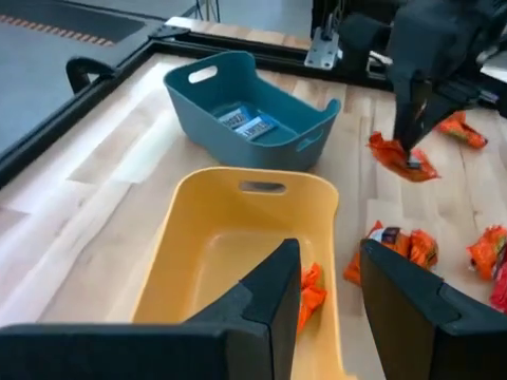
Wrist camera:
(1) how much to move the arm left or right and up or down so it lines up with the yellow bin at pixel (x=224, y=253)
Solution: Left: 3.4 inches; down: 4.6 inches
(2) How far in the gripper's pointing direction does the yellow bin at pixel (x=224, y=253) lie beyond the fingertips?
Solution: Around 7.9 inches
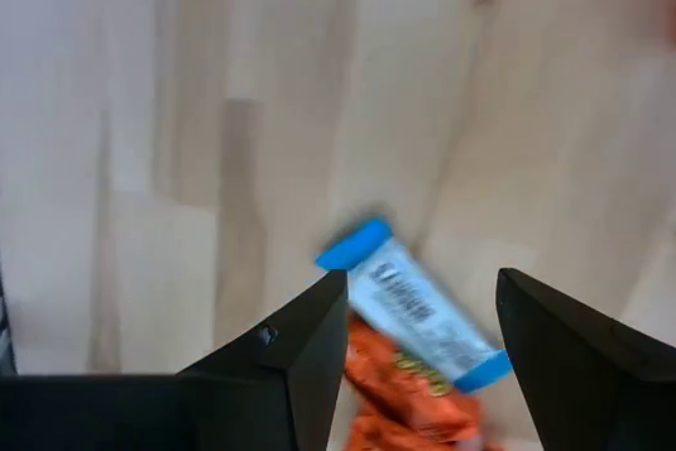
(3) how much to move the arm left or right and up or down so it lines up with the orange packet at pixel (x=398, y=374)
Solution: Left: 0.3 inches; down: 2.6 inches
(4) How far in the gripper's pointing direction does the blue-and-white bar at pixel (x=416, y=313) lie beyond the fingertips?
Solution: Around 2.0 inches
